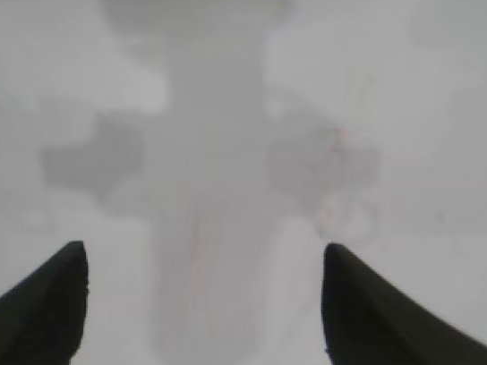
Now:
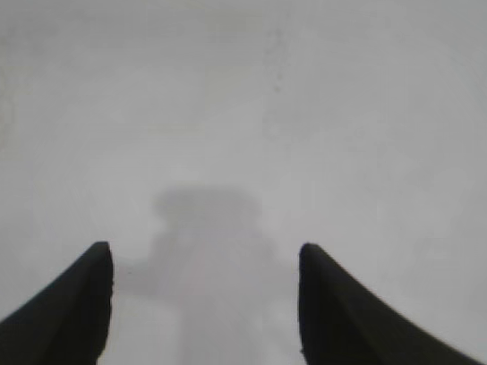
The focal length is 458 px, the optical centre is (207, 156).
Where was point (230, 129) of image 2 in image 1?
[228, 305]
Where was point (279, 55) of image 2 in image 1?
[314, 196]
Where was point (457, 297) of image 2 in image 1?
out of view
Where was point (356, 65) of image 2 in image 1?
[436, 215]
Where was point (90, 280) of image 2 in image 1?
on the gripper
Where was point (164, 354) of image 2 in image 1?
out of view
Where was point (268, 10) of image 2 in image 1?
[301, 120]
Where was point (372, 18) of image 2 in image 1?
[477, 137]
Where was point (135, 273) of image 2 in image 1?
out of view
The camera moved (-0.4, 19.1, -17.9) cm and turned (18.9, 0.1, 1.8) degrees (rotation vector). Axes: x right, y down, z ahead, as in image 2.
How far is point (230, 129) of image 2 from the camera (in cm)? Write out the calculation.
In image 1: (228, 305)
Lens distortion: small
Corrected for the turn = (228, 305) rotated by (-18.9, -0.1, -1.8) degrees = (239, 499)
Shift in y = 499 - 129 = 370 px
Pixels from centre = 499 - 156 = 343 px
Depth = (focal length * move down - pixels from centre * move ahead) / shift = (458 * 19.1 - 343 * (-17.9)) / 370 = (8747.8 - (-6139.7)) / 370 = 14887.5 / 370 = 40.2 cm
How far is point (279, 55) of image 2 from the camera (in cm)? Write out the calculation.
In image 1: (314, 196)
Lens distortion: small
Corrected for the turn = (314, 196) rotated by (-18.9, -0.1, -1.8) degrees = (326, 355)
Shift in y = 355 - 55 = 300 px
Pixels from centre = 355 - 156 = 199 px
Depth = (focal length * move down - pixels from centre * move ahead) / shift = (458 * 19.1 - 199 * (-17.9)) / 300 = (8747.8 - (-3562.1)) / 300 = 12309.9 / 300 = 41.0 cm
